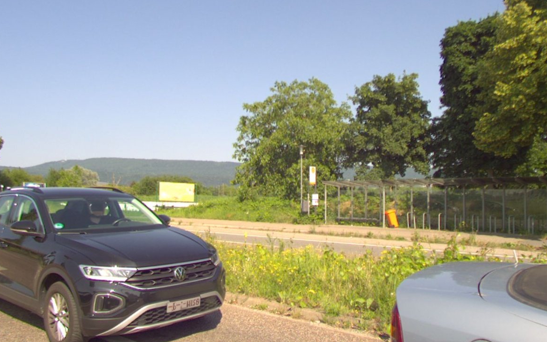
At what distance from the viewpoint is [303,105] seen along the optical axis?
3661 cm

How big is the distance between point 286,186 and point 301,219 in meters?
7.75

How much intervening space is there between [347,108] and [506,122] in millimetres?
19145

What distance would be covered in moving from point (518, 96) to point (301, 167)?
1279cm

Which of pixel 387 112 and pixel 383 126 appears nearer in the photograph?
pixel 387 112

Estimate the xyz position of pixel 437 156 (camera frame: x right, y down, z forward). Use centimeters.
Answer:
(1288, -110, 3695)

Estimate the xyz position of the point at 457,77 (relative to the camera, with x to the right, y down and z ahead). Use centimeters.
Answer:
(1161, -570, 2981)

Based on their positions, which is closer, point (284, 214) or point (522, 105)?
point (522, 105)

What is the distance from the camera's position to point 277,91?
36176 millimetres

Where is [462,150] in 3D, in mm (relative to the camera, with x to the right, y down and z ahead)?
(11931, -1263, 29833)

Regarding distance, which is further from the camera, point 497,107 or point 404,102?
point 404,102

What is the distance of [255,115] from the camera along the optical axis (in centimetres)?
3735

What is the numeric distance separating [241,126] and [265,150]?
227 inches

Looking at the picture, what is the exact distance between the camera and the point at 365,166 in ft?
109

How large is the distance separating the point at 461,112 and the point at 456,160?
4710 millimetres

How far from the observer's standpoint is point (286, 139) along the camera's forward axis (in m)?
36.2

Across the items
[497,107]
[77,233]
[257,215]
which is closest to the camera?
[77,233]

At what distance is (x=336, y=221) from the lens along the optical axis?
1135 inches

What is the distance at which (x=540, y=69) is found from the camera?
22.2 meters

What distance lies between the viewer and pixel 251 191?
34.9m

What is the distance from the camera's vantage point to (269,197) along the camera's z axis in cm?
3444

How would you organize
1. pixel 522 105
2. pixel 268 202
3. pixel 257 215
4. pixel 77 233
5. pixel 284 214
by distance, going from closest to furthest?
1. pixel 77 233
2. pixel 522 105
3. pixel 284 214
4. pixel 257 215
5. pixel 268 202

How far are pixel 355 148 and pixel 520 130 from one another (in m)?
12.9
